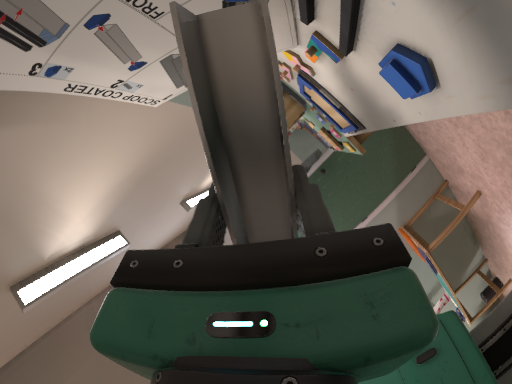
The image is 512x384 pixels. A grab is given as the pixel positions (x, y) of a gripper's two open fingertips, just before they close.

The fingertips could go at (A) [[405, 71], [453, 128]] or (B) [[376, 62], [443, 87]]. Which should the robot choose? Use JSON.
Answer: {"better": "B", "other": "finger_hits_object"}

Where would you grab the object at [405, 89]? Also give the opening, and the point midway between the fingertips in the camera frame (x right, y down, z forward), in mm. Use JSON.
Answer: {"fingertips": [[380, 42], [435, 99]], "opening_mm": 72, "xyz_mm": [138, -109, 147]}

